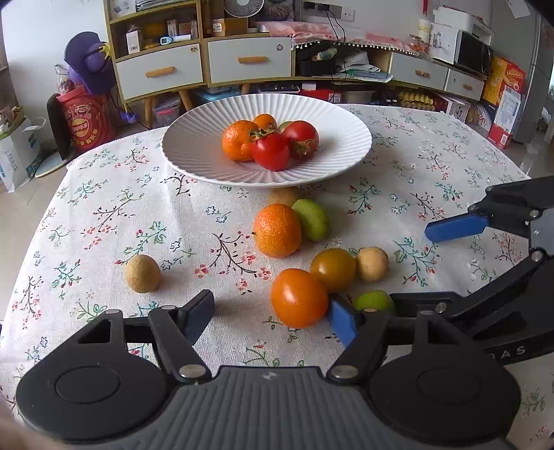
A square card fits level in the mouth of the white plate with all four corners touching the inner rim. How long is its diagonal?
Approx. 19.4 cm.

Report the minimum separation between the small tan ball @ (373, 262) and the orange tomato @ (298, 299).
Approx. 3.4 cm.

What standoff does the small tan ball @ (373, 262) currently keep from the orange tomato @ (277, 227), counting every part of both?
Approx. 3.9 cm.

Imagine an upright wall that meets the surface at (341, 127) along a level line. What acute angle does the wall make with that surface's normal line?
Approx. 29 degrees.

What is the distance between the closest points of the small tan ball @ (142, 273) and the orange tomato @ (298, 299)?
Approx. 7.7 cm.

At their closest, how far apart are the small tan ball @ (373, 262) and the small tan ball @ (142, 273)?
Approx. 13.2 cm.

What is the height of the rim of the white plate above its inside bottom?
Approx. 3.3 cm.

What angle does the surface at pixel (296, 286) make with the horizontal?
Approx. 9 degrees.

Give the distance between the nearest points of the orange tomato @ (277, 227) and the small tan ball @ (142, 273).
Approx. 6.8 cm.

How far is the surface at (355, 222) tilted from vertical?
Approx. 90 degrees.

